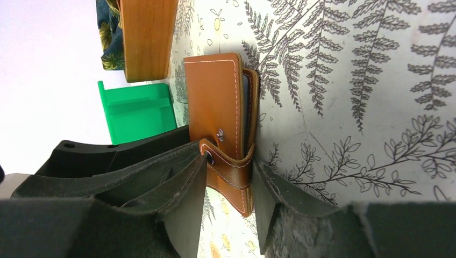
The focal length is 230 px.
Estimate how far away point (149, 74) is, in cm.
28.0
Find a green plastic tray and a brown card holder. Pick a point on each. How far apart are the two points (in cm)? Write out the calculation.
Green plastic tray: pixel (136, 105), depth ≈ 27.6 cm
Brown card holder: pixel (219, 115), depth ≈ 15.0 cm
Gap in the image plane ≈ 10.6 cm
Depth gap = 27.6 − 15.0 = 12.6 cm
Distance = √(gap in the image plane² + depth gap²) = √(10.6² + 12.6²) = 16.5 cm
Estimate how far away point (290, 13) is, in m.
0.10
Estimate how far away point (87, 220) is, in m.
0.03
